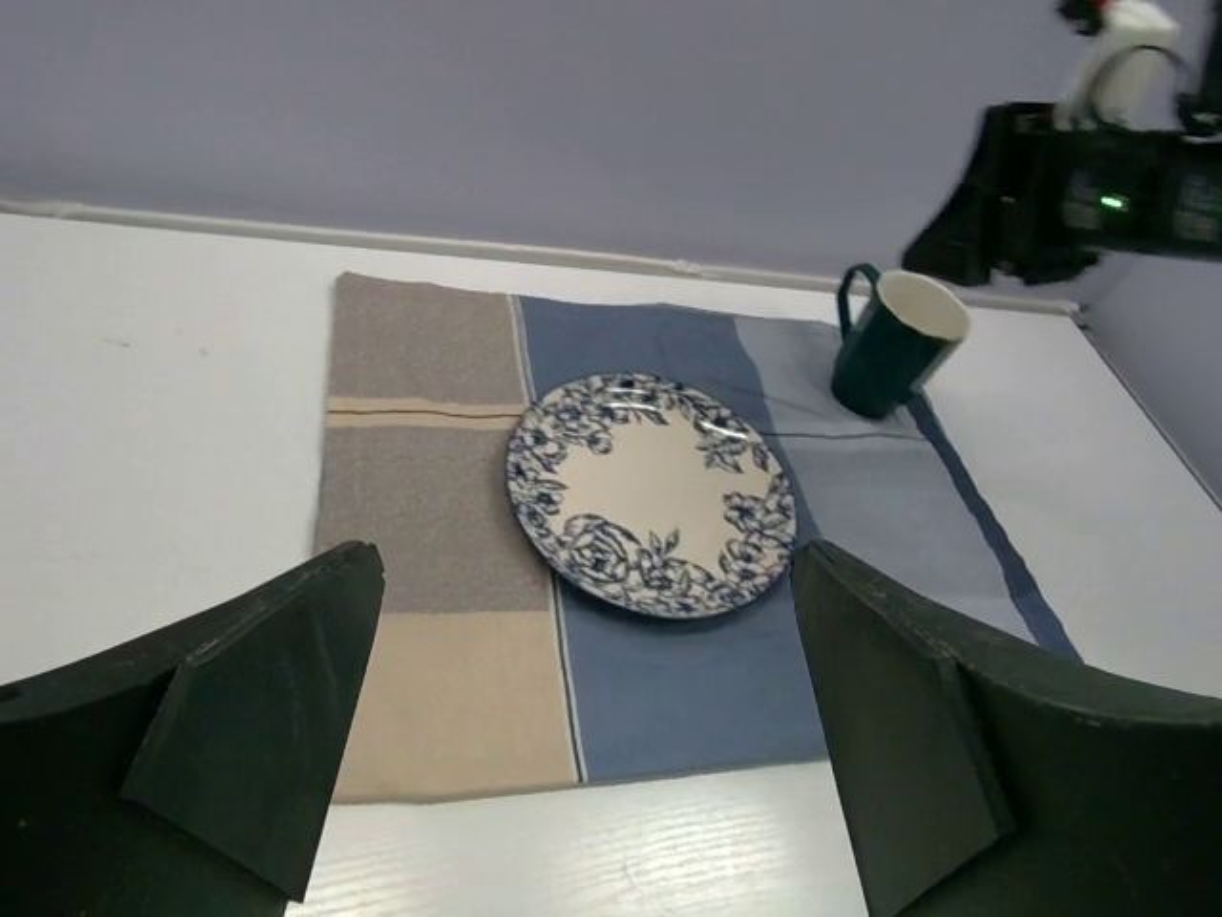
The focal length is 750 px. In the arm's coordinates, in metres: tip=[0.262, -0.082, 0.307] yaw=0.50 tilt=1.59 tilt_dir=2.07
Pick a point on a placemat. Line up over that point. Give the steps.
Placemat: at (510, 682)
Where the gripper would land: (461, 877)
Offset right in the image: about 0.015 m
Offset up in the image: about 0.102 m
Image right, in the arm's axes = (cos(yaw), sin(yaw)) = (cos(0.50), sin(0.50)) = (0.878, 0.479)
Image up, in the arm's axes = (-sin(yaw), cos(yaw)) = (-0.479, 0.878)
Move = offset right * image right + offset up * image up = 0.015 * (0.878, 0.479) + 0.102 * (-0.479, 0.878) = (-0.036, 0.097) m
Target = tip + move = (0.262, -0.082) + (-0.036, 0.097) = (0.226, 0.015) m
Distance to move = sqrt((-0.036)^2 + 0.097^2) = 0.103 m
Lined up before moving (within 0.02 m)? 0.103 >= 0.02, so no
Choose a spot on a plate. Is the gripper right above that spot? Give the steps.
Plate: at (646, 491)
Where the gripper would land: (461, 877)
Offset right in the image: about 0.100 m
Offset up in the image: about 0.254 m
Image right, in the arm's axes = (cos(yaw), sin(yaw)) = (cos(0.50), sin(0.50)) = (0.878, 0.479)
Image up, in the arm's axes = (-sin(yaw), cos(yaw)) = (-0.479, 0.878)
Move = offset right * image right + offset up * image up = 0.100 * (0.878, 0.479) + 0.254 * (-0.479, 0.878) = (-0.034, 0.271) m
Target = tip + move = (0.262, -0.082) + (-0.034, 0.271) = (0.228, 0.189) m
Distance to move = sqrt((-0.034)^2 + 0.271^2) = 0.273 m
Lined up (within 0.02 m)? 0.273 >= 0.02, so no
